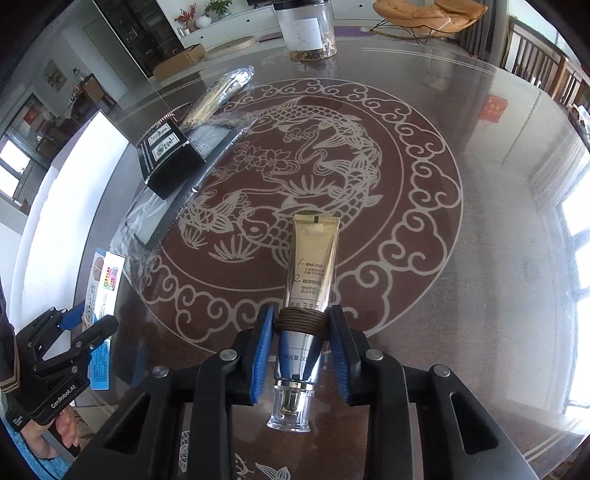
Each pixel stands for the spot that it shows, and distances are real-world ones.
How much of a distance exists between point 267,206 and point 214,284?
7.7 cm

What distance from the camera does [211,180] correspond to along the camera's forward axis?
212 millimetres

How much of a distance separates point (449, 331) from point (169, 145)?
0.287m

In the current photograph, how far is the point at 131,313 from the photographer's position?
0.598ft

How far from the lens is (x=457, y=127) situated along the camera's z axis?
179mm

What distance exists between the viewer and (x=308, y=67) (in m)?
0.265

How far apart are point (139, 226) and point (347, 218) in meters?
0.211

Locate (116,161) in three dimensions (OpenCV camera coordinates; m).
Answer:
(-0.333, -0.169, 0.290)

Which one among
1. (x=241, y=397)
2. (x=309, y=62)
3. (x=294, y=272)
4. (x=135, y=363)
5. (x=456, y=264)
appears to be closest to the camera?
(x=241, y=397)

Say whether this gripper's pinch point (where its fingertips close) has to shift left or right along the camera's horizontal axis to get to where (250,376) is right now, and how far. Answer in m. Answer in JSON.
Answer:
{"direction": "left", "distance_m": 0.018}

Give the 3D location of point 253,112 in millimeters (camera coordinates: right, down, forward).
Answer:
(-56, -175, 239)

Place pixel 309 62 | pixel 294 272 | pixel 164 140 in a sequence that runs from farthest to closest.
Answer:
pixel 309 62 > pixel 164 140 > pixel 294 272

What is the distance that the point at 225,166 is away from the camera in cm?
21.4

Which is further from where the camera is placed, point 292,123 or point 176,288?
point 292,123

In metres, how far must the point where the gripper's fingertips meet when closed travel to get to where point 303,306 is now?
0.021

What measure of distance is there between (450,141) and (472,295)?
0.155 m

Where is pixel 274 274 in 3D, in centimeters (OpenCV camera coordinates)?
(-1.8, 1.5, 16.6)

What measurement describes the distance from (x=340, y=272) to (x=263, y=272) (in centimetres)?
5.6

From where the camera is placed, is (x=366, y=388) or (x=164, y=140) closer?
(x=366, y=388)

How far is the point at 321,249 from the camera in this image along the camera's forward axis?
12.4 cm

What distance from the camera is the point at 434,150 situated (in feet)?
0.571

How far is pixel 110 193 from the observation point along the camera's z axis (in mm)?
264

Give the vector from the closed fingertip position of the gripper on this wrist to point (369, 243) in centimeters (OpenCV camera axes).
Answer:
(5.0, -4.4, 3.0)

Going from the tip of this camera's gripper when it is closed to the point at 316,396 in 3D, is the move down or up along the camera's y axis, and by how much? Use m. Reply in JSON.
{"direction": "down", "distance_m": 0.060}

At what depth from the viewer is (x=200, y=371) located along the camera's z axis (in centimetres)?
6.5

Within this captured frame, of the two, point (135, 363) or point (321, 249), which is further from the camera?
point (135, 363)

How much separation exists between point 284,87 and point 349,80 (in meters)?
0.089
